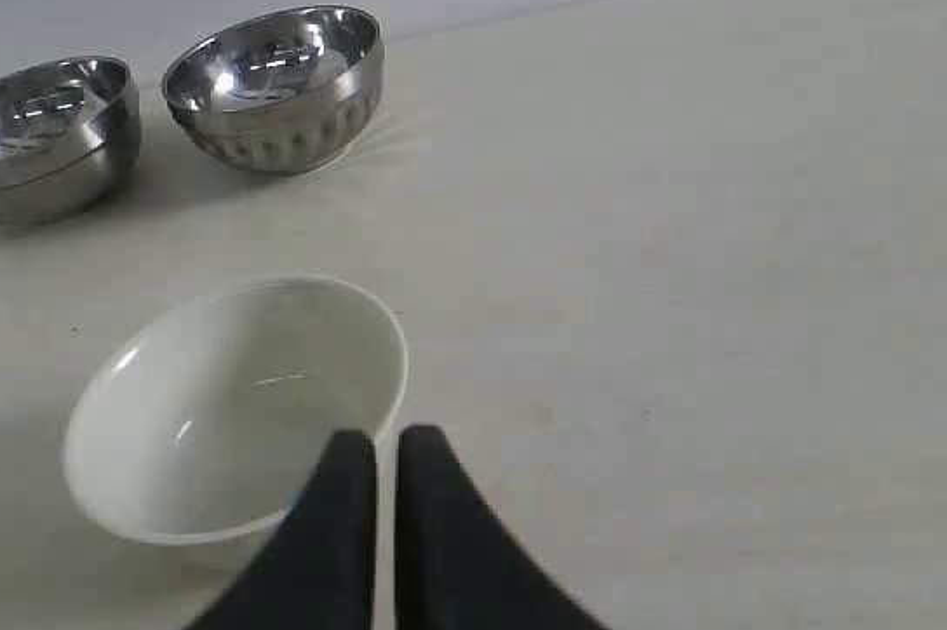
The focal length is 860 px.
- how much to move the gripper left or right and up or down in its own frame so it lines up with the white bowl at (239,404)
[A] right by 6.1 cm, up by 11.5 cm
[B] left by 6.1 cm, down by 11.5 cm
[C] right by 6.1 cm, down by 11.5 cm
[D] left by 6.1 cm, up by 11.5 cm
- B
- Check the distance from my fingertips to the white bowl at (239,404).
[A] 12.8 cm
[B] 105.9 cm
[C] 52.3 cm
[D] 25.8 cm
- D
